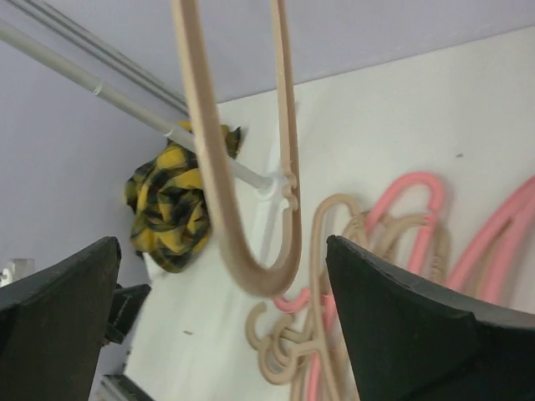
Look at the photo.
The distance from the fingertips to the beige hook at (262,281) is 5.0cm.
